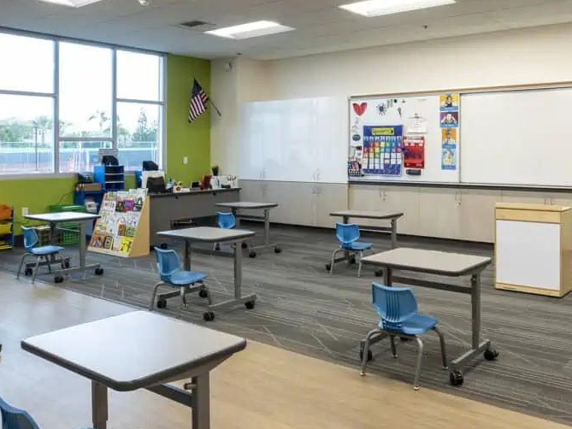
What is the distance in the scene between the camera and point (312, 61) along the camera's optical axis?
442 inches

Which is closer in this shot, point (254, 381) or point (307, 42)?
point (254, 381)

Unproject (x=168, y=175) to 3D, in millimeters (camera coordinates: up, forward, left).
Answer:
(811, 11808, 2280)

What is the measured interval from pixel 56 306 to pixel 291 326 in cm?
248

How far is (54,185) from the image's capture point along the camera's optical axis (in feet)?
33.0

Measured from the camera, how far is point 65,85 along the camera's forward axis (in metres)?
10.1

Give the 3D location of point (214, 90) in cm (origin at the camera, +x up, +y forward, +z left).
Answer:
(268, 1235, 149)

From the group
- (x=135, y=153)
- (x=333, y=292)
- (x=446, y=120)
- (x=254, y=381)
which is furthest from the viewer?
(x=135, y=153)

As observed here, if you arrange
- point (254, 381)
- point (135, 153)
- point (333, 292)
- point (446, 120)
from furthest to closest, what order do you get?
point (135, 153) > point (446, 120) > point (333, 292) > point (254, 381)

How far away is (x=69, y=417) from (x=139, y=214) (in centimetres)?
540

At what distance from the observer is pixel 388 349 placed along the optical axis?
4506mm

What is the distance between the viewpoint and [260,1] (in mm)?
7041

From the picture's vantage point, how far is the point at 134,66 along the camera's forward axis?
11.1m

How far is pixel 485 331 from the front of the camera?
15.8ft

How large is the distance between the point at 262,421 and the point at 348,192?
731 centimetres

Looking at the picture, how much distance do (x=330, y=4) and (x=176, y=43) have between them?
3.89 m

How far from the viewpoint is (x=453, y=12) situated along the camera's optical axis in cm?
730

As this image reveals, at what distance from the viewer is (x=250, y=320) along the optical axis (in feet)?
17.9

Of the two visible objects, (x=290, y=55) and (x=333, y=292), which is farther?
(x=290, y=55)

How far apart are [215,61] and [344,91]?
313 centimetres

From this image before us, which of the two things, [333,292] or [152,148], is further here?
[152,148]

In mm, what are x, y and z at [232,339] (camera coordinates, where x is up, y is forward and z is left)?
(-538, 2592, 220)

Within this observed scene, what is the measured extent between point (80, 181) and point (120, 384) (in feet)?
28.3
